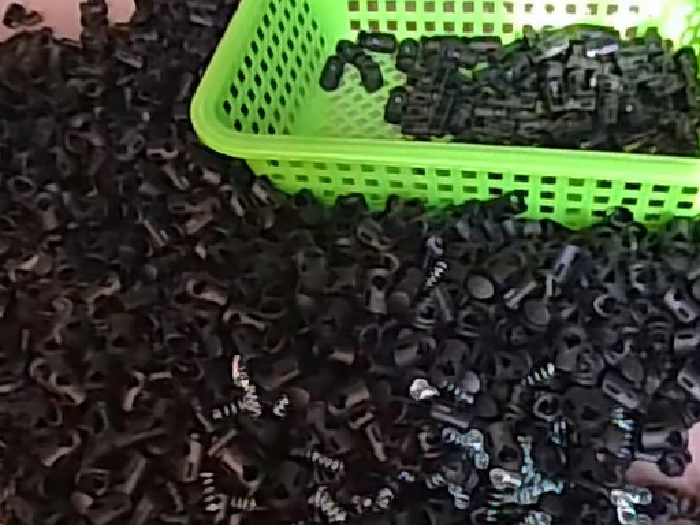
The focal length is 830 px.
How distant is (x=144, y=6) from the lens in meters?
0.636

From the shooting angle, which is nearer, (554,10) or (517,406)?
(517,406)

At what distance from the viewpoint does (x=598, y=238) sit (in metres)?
0.404

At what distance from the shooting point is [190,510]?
1.137 ft

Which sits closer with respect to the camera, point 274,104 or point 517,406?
point 517,406

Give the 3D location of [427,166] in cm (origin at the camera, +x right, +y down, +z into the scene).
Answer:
(4.0, -4.9, 42.7)

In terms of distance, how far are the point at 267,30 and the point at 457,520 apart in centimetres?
31.8

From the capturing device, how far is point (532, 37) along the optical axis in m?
0.549

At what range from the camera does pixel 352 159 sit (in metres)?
0.432

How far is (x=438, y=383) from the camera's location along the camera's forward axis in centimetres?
35.5

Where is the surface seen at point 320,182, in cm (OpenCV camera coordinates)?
(-1.6, -4.2, 45.1)

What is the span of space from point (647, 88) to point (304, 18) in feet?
0.733

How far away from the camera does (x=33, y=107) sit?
0.506 meters

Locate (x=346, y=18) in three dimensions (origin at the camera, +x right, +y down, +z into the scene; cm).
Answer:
(-0.2, -16.7, 58.2)

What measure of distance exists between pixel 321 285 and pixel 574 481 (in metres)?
0.137

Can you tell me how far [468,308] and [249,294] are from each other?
97mm

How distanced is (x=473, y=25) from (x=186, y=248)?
0.894ft

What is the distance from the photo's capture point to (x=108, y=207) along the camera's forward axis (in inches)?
17.16

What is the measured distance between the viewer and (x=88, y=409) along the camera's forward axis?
0.378 m
